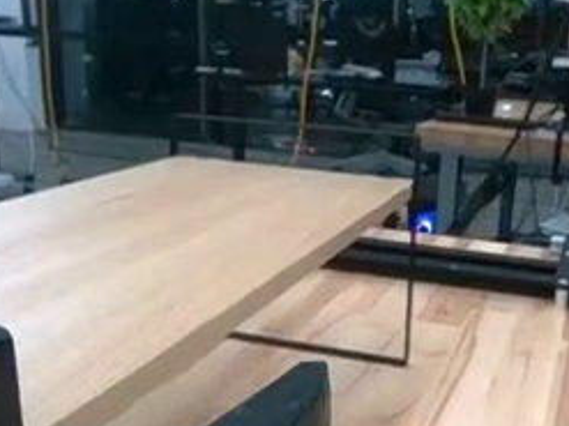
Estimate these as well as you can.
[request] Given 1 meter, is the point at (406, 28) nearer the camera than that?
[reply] Nope.
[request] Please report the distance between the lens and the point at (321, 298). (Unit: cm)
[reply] 72.2 centimeters.
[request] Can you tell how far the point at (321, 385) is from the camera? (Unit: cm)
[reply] 9.6 centimeters.
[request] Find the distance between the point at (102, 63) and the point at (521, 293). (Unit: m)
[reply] 3.569 meters.
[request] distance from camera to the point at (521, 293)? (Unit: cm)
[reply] 72.9 centimeters.
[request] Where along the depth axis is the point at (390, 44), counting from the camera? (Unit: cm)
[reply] 338.7 centimeters.
